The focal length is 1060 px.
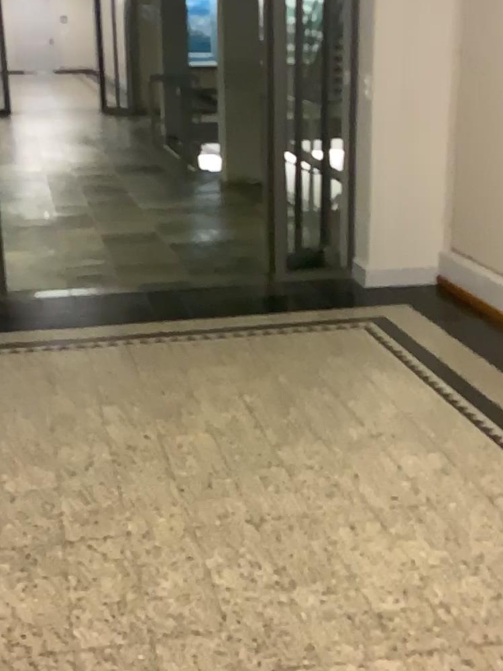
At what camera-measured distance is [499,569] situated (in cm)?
305

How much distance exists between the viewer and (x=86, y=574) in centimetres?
304

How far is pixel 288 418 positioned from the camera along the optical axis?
13.8 feet

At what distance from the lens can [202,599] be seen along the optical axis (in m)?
2.91

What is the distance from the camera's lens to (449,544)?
3201mm

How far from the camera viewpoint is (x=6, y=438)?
13.2ft

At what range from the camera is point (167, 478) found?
3.67 metres

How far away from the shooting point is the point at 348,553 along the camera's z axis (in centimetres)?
315
